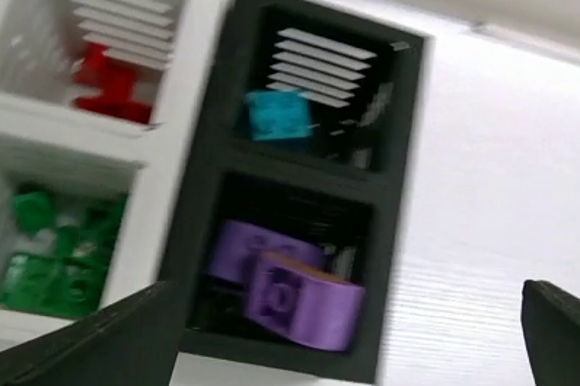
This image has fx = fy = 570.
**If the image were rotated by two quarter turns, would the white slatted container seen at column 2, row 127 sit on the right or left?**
Right.

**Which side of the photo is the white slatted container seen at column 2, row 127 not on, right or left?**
Right.

